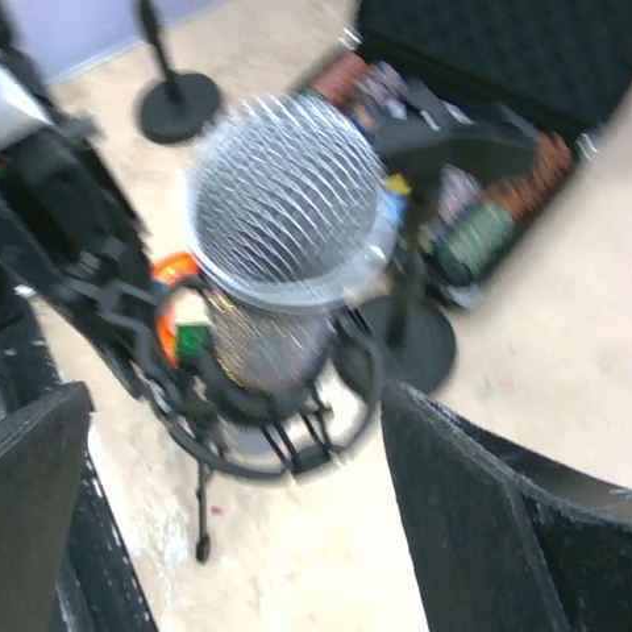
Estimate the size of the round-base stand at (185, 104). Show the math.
Physical size ≈ 10.6 cm
Edge pixels: (139, 128), (218, 88)
Apparent size = √((218 - 139)² + (128 - 88)²) = 89 px
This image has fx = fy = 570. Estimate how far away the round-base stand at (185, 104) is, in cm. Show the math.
Distance from the camera = focal length · physical size / apparent size = 570 · 10.6 / 89 = 67.9 cm
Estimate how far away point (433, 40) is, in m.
0.599
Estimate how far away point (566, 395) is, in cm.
47.5
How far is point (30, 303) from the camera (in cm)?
61.2
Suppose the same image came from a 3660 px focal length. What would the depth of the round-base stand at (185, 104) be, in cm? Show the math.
Distance from the camera = focal length · physical size / apparent size = 3660 · 10.6 / 89 = 435.9 cm
